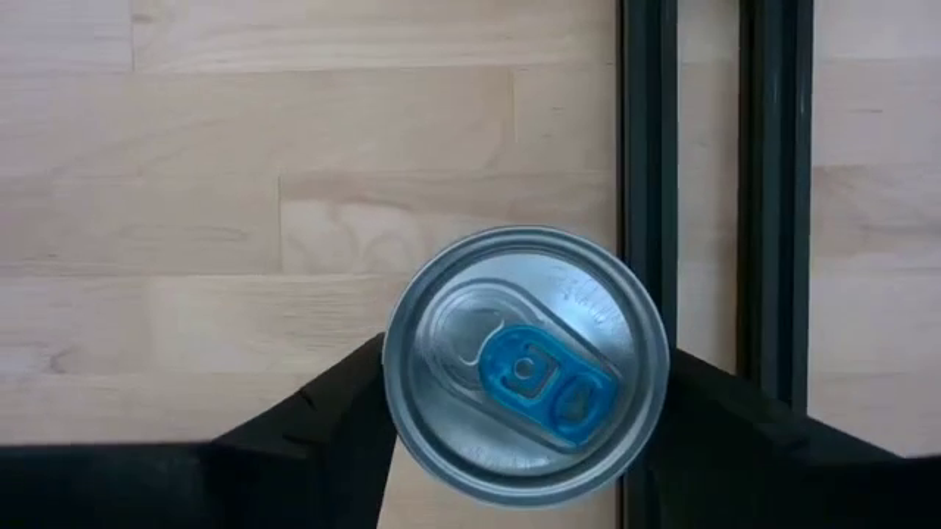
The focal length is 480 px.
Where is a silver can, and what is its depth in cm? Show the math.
Pixel: (527, 354)
Endpoints: (398, 303), (652, 429)
Size in pixels = √((652 - 398)² + (429 - 303)²) = 284 px
Real size ≈ 4.9 cm
Depth = focal length · real size / size in pixels = 480 · 4.9 / 284 = 8.3 cm
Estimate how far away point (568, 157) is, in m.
0.21
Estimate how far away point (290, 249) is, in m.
0.22
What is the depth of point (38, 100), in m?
0.22
